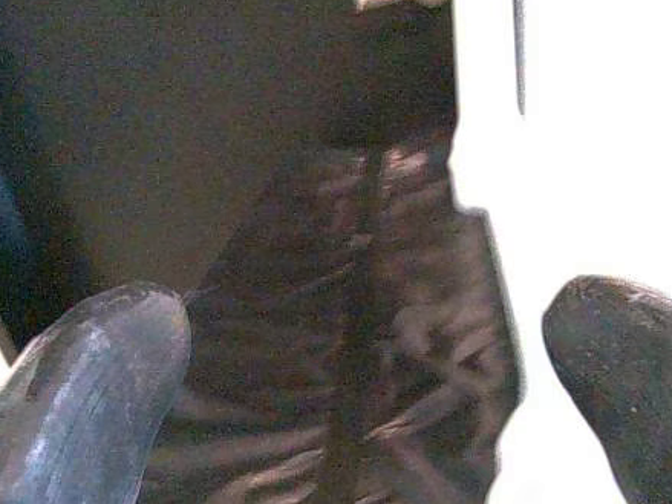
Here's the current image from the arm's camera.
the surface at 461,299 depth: 0.346 m
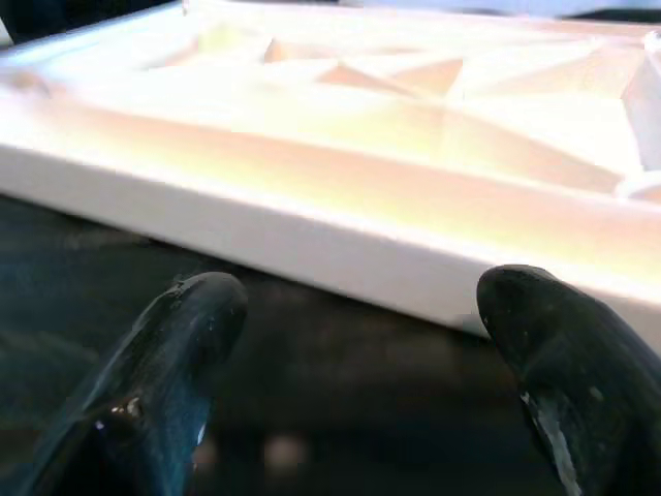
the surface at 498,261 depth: 0.110 m
